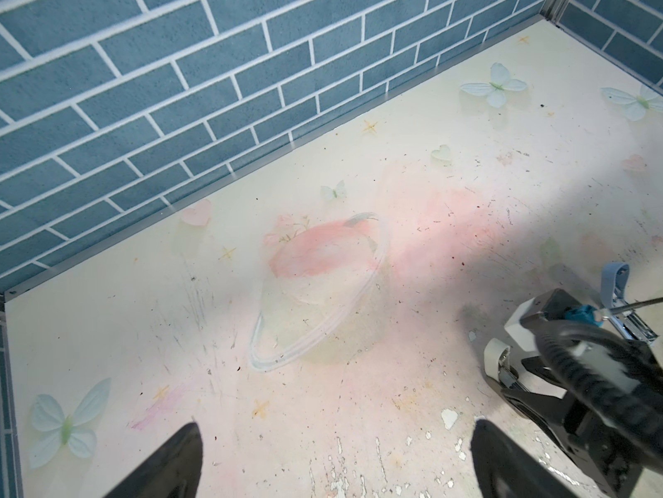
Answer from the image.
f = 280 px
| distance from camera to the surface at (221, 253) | 44.2 centimeters |
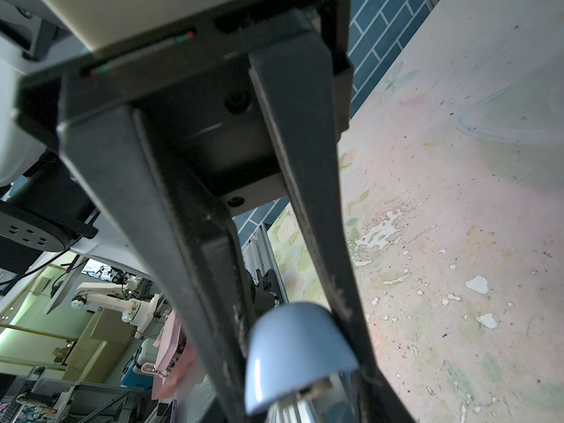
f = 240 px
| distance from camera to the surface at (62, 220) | 25.6 centimeters |
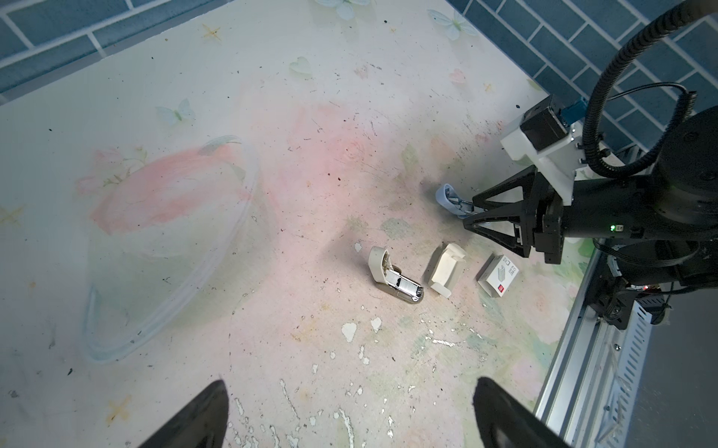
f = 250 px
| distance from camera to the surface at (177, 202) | 30.0 centimeters |
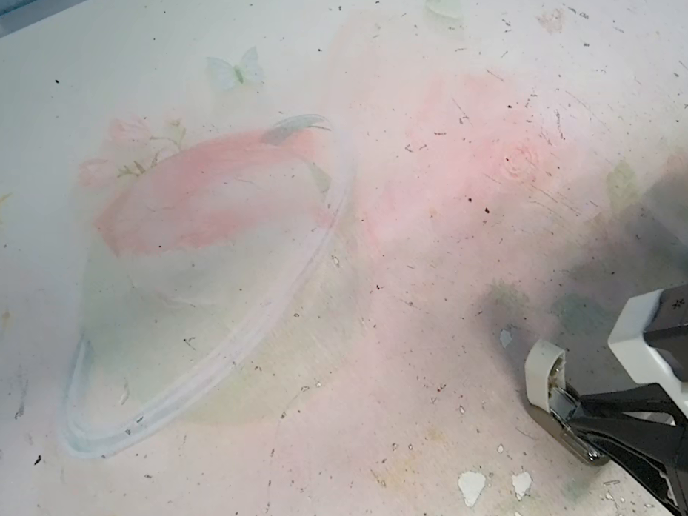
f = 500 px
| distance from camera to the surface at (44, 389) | 33.8 centimeters |
